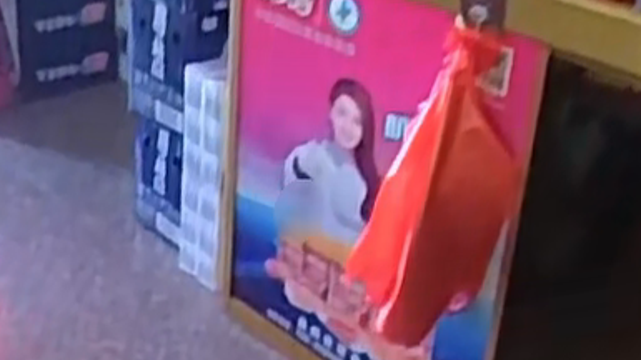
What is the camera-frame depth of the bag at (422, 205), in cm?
138.6
